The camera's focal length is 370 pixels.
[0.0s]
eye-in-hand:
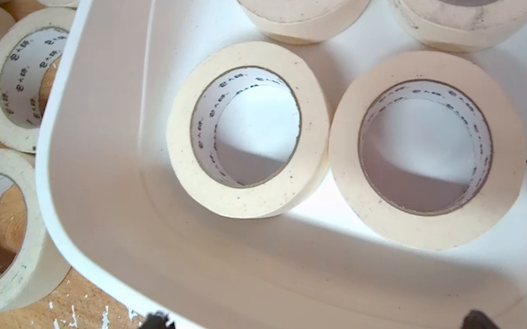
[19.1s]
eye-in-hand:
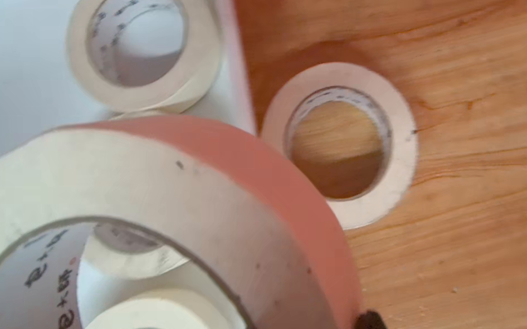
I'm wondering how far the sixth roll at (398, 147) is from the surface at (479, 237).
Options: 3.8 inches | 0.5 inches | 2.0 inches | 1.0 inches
3.8 inches
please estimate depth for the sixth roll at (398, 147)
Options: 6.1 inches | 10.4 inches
10.4 inches
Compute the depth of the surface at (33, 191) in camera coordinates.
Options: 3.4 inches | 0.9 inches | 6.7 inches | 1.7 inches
3.4 inches
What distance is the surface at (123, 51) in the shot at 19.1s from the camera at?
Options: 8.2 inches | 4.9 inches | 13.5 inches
13.5 inches
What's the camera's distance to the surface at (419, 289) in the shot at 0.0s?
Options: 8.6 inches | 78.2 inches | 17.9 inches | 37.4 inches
8.6 inches
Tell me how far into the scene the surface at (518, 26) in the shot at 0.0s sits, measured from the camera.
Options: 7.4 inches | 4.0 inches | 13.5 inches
7.4 inches
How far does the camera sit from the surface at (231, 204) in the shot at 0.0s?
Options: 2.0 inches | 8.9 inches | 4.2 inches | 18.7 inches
8.9 inches
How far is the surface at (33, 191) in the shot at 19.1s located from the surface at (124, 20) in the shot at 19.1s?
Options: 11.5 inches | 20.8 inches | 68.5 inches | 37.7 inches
11.5 inches
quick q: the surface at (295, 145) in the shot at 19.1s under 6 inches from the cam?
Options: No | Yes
No
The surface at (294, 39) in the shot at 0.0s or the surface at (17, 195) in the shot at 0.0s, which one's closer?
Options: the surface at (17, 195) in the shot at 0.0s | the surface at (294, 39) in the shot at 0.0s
the surface at (294, 39) in the shot at 0.0s
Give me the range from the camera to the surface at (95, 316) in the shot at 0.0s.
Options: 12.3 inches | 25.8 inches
12.3 inches
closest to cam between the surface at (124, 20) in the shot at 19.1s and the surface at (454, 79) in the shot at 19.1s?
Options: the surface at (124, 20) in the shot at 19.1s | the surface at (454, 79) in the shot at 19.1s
the surface at (454, 79) in the shot at 19.1s
